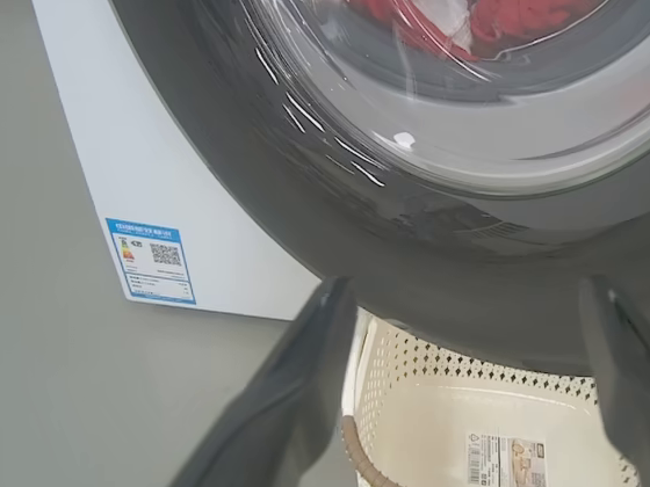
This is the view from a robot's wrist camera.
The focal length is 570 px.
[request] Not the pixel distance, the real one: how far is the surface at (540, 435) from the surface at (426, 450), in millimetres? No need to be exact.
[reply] 113mm.
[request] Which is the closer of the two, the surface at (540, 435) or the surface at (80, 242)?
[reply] The surface at (540, 435).
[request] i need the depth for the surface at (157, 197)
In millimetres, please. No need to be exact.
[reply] 539mm.
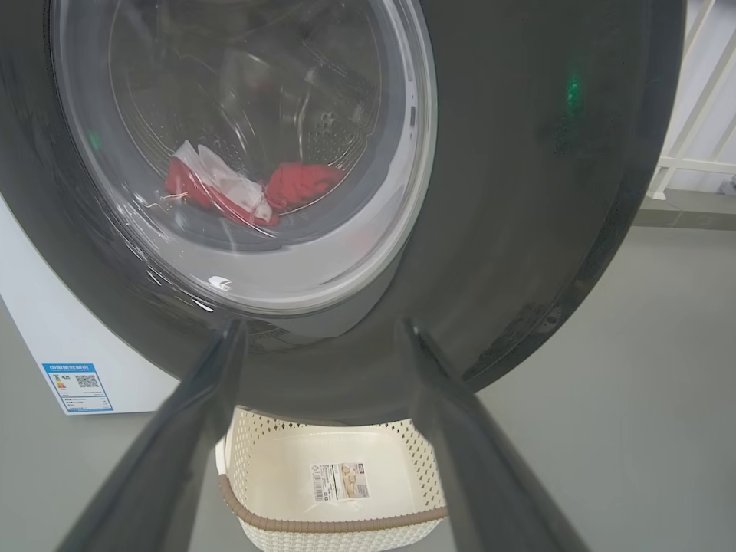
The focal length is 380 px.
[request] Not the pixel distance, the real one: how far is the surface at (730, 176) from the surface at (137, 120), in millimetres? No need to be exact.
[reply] 2156mm.
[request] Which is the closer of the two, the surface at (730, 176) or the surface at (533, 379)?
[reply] The surface at (533, 379).
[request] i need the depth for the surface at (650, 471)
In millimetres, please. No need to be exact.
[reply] 618mm.
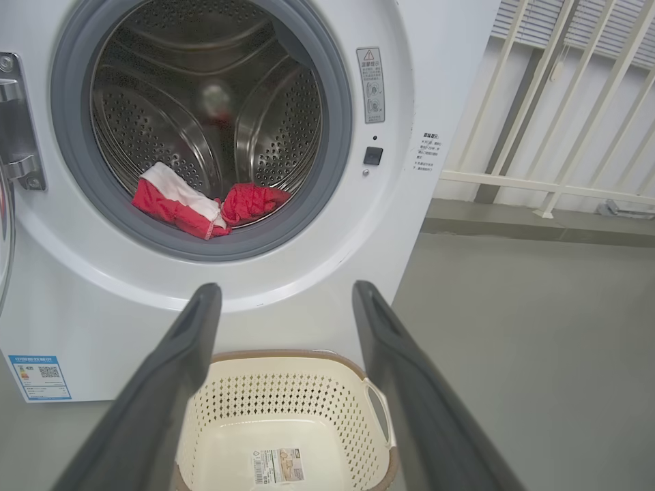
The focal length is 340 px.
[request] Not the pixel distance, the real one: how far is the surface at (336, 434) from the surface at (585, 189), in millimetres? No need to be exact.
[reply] 1724mm.
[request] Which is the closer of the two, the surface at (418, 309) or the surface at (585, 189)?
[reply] The surface at (418, 309).
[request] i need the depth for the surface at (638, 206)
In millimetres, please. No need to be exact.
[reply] 1896mm.
